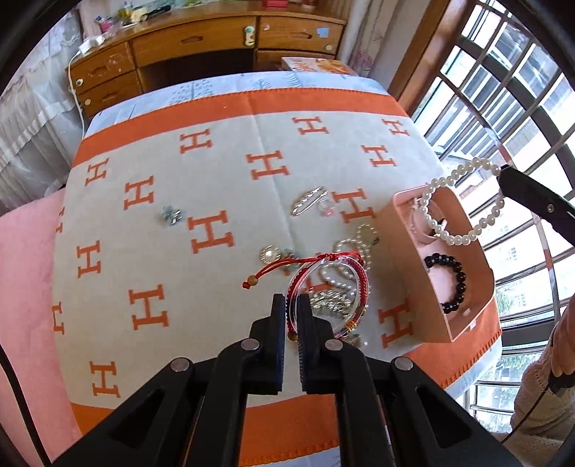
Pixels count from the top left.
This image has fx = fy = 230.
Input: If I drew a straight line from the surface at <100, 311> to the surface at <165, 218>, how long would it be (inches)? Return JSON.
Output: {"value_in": 5.5}
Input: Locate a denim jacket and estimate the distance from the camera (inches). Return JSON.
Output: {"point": null, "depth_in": null}
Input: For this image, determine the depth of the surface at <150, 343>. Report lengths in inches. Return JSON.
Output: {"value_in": 7.1}
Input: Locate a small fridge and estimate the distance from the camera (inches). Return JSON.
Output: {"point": null, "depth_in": null}
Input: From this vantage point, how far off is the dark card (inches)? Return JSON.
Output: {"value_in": null}
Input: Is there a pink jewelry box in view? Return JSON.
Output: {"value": true}
